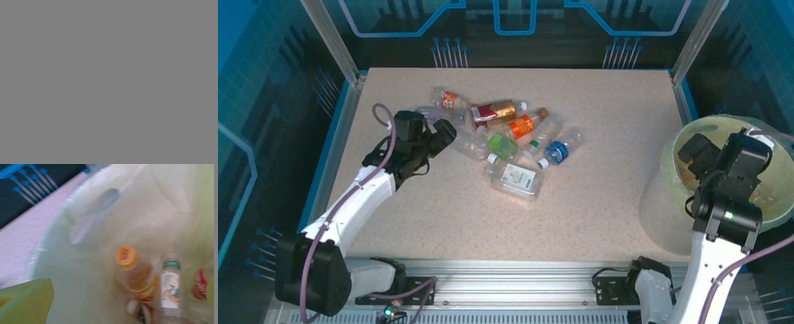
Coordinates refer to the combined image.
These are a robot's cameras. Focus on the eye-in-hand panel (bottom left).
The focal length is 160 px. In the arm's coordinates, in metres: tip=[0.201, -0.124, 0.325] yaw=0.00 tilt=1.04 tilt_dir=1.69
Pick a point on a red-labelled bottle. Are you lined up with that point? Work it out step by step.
Red-labelled bottle: pixel (199, 284)
Where the gripper would land if lowered vertically: (156, 314)
Error right in the picture ~ 0.080 m
Error up in the picture ~ 0.045 m
Picture right, in the arm's axes = (cos(yaw), sin(yaw)) = (cos(0.00), sin(0.00)) = (1.000, 0.000)
Picture up, in the arm's axes = (-sin(yaw), cos(yaw)) = (0.000, 1.000)
Move = error right * picture right + error up * picture up = 0.080 * (1.000, 0.000) + 0.045 * (0.000, 1.000) = (0.080, 0.045) m
Goal = tip + move = (0.201, -0.124) + (0.080, 0.045) = (0.281, -0.079) m
Length of the move = sqrt(0.080**2 + 0.045**2) = 0.092 m
Lined up (within 0.02 m)? 0.092 >= 0.02, so no
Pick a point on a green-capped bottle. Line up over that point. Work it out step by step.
Green-capped bottle: pixel (171, 284)
Where the gripper would land if lowered vertically: (156, 314)
Error right in the picture ~ 0.032 m
Error up in the picture ~ 0.049 m
Picture right, in the arm's axes = (cos(yaw), sin(yaw)) = (cos(0.00), sin(0.00)) = (1.000, 0.000)
Picture up, in the arm's axes = (-sin(yaw), cos(yaw)) = (0.000, 1.000)
Move = error right * picture right + error up * picture up = 0.032 * (1.000, 0.000) + 0.049 * (0.000, 1.000) = (0.032, 0.049) m
Goal = tip + move = (0.201, -0.124) + (0.032, 0.049) = (0.233, -0.075) m
Length of the move = sqrt(0.032**2 + 0.049**2) = 0.059 m
Lined up already (within 0.02 m)? 0.059 >= 0.02, so no
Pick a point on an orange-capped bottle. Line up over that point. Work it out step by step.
Orange-capped bottle: pixel (127, 265)
Where the gripper would land if lowered vertically: (156, 314)
Error right in the picture ~ -0.028 m
Error up in the picture ~ 0.056 m
Picture right, in the arm's axes = (cos(yaw), sin(yaw)) = (cos(0.00), sin(0.00)) = (1.000, 0.000)
Picture up, in the arm's axes = (-sin(yaw), cos(yaw)) = (0.000, 1.000)
Move = error right * picture right + error up * picture up = -0.028 * (1.000, 0.000) + 0.056 * (0.000, 1.000) = (-0.028, 0.056) m
Goal = tip + move = (0.201, -0.124) + (-0.028, 0.056) = (0.173, -0.068) m
Length of the move = sqrt((-0.028)**2 + 0.056**2) = 0.063 m
Lined up already (within 0.02 m)? 0.063 >= 0.02, so no
